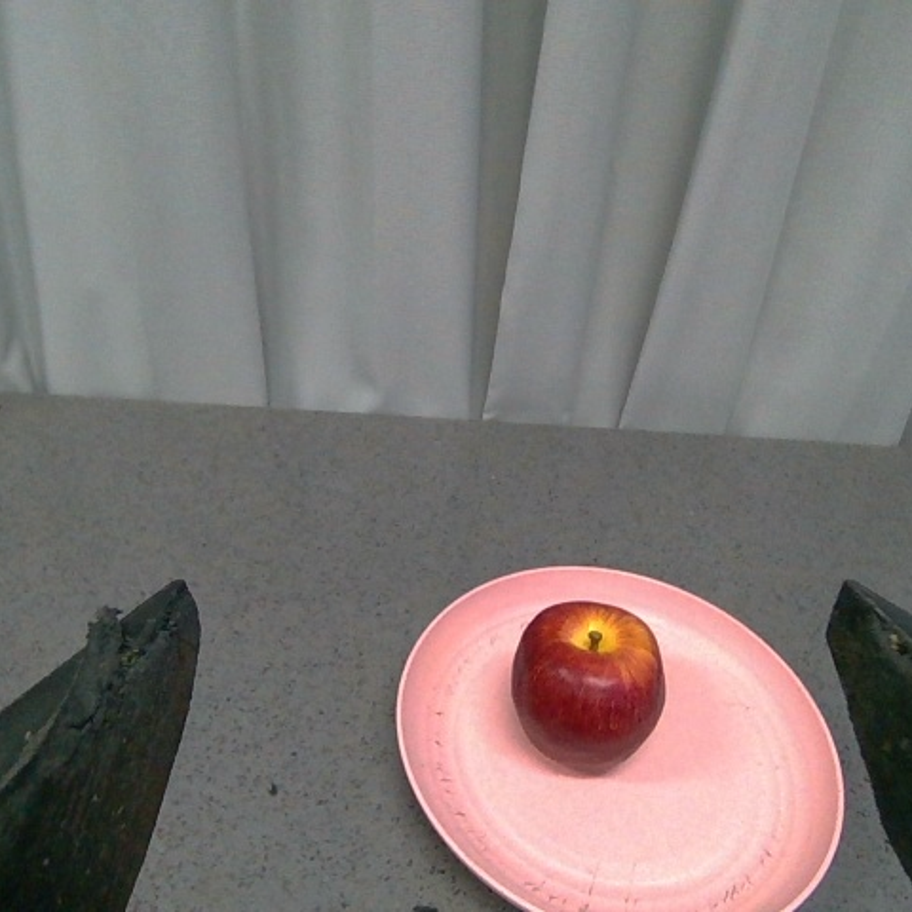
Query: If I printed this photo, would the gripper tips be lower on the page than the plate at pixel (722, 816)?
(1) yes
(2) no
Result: (2)
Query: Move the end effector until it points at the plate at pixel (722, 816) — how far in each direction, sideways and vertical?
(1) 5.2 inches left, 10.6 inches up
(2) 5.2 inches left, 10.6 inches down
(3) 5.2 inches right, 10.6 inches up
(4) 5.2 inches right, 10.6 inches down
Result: (4)
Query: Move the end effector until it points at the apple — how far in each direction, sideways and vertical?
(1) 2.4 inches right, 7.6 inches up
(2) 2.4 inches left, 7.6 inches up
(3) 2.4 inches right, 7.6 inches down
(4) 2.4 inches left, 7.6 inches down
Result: (3)
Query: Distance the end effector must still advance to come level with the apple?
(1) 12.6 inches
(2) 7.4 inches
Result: (2)
